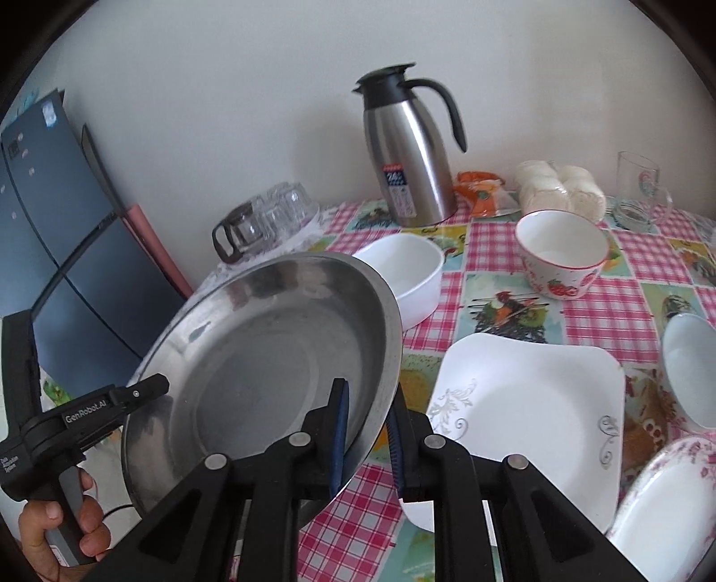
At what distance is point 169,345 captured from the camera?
0.20 metres

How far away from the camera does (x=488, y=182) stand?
1.275 feet

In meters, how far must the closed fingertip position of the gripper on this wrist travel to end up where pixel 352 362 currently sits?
0.03

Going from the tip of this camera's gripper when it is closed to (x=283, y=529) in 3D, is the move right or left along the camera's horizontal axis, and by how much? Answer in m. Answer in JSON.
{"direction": "left", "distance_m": 0.019}

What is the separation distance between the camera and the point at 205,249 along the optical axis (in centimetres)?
105.9

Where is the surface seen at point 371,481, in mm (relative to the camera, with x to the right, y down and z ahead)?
(7, 138, 199)

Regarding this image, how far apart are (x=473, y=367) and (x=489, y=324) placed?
7.0 centimetres

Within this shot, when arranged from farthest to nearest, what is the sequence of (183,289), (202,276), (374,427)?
(183,289)
(202,276)
(374,427)

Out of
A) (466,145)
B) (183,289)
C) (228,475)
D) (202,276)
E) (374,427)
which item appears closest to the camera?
(228,475)

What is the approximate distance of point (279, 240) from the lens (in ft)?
1.87

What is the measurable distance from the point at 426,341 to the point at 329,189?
522 millimetres

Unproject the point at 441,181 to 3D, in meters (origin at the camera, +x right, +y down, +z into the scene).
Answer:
(0.126, -0.217, 0.394)

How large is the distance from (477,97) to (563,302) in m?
0.40

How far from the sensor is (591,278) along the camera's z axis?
0.20 metres

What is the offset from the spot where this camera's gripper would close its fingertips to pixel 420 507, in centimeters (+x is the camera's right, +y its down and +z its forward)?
(3.8, 9.4, 2.1)

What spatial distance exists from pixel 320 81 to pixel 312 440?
0.65m

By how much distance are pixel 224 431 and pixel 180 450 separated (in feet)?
0.17

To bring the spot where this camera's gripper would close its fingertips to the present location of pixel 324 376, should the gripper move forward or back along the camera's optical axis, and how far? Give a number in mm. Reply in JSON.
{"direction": "forward", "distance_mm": 30}

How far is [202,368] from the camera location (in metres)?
0.21

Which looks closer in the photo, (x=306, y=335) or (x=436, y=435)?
(x=436, y=435)

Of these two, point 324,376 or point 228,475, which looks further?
point 324,376

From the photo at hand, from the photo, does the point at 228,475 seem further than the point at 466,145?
No

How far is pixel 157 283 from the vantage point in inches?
45.81

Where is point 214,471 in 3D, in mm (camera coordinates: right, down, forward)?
(-43, 45, 61)

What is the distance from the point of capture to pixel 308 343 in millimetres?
181

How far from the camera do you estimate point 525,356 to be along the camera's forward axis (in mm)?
205

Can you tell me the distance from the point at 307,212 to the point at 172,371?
493 millimetres
